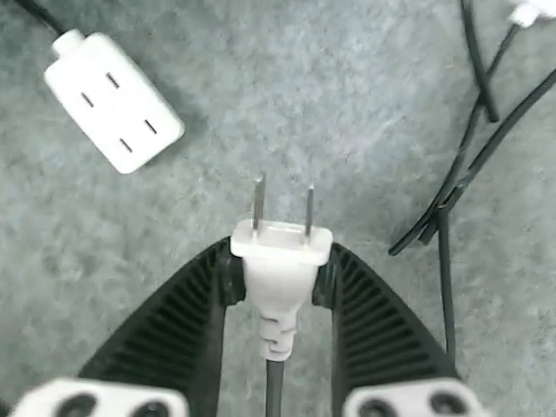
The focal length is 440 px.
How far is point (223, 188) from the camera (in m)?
0.206
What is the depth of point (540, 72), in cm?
22.8
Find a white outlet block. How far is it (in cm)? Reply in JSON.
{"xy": [112, 103], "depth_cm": 17.1}
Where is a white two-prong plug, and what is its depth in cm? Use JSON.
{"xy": [278, 240], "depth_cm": 12.0}
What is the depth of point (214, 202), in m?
0.207
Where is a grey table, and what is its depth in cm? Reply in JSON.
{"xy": [308, 74], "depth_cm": 20.3}
